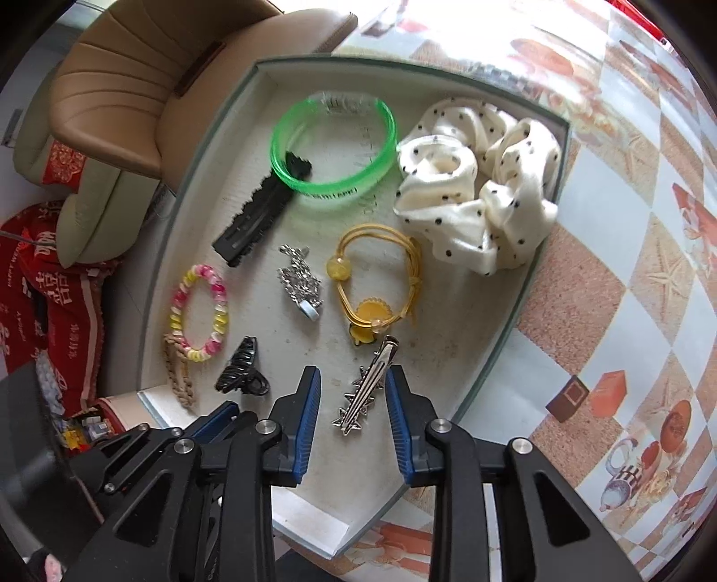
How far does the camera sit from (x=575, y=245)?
112 millimetres

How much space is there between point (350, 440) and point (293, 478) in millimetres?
95

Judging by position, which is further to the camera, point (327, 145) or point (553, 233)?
point (327, 145)

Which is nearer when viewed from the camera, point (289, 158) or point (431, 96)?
point (431, 96)

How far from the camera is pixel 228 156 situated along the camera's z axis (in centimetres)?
16.9

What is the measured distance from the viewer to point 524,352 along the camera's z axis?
124 mm

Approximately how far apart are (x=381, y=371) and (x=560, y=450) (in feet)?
0.41

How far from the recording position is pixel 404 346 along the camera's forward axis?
0.463ft

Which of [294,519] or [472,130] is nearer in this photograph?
[472,130]

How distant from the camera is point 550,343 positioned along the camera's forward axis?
0.12 meters

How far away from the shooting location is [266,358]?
16.7cm

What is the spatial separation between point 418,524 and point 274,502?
0.340ft

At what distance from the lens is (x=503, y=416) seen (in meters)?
0.13

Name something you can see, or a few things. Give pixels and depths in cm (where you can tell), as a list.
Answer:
- flat black snap barrette (254, 214): 16.0 cm
- beige braided cord hair tie (180, 379)
- silver star-studded metal hair clip (365, 389): 14.4 cm

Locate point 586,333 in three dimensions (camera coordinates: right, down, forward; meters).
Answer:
(0.130, 0.015, 0.110)

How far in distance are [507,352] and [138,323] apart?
61.60 inches

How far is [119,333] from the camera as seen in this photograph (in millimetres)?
1209

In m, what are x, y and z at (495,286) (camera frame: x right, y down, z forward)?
(0.073, -0.010, 0.125)
